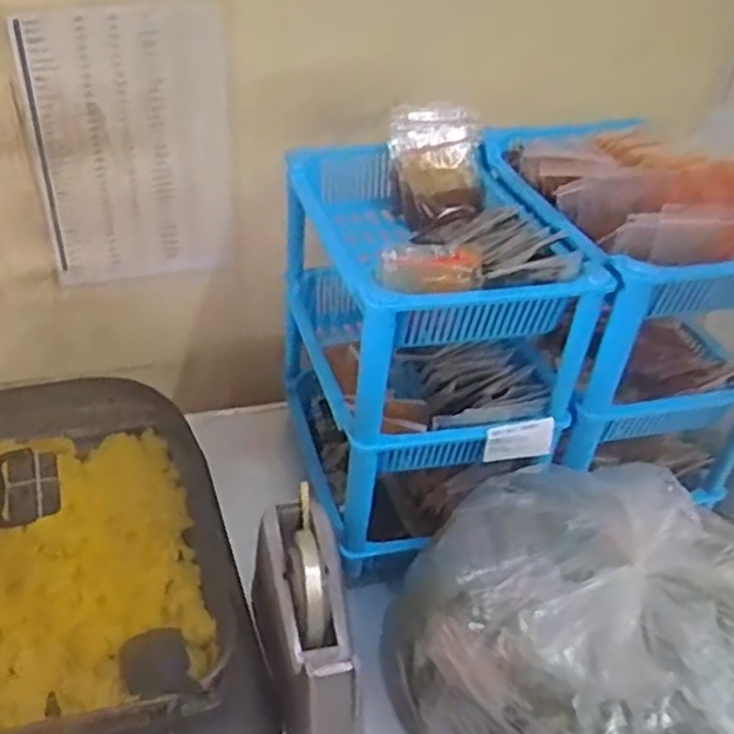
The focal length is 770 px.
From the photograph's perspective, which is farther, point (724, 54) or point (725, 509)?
point (724, 54)

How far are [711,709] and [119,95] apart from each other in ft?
2.465

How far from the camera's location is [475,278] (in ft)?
1.917

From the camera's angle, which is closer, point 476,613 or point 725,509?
point 476,613

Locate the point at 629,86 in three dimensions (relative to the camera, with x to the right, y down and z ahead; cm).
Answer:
(39.5, -42.8, 128.4)

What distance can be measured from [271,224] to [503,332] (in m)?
0.387

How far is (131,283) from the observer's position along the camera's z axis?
0.924 metres

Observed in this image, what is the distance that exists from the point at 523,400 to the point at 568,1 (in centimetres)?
77.7

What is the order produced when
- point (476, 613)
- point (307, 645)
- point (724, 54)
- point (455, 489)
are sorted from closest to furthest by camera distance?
point (476, 613)
point (307, 645)
point (455, 489)
point (724, 54)

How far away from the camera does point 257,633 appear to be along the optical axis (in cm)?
69.6

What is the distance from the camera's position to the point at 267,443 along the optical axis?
0.903 metres

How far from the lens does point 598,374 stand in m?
0.673

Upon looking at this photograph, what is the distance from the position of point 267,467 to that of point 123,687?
31.7 cm

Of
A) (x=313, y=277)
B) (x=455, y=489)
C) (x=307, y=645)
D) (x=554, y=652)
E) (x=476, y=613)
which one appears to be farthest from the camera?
(x=313, y=277)

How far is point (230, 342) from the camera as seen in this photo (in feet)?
3.267

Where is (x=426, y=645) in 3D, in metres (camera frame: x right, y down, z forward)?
(0.044, 0.217, 0.594)

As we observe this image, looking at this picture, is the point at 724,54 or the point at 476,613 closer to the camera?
the point at 476,613

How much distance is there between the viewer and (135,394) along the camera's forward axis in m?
0.801

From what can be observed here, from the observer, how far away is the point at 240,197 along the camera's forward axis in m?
0.894

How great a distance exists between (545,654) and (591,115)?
42.07 inches

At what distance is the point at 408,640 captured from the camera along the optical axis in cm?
63.3

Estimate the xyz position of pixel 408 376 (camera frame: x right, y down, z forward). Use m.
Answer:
(0.040, 0.013, 0.818)

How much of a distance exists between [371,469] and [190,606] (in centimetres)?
20.2
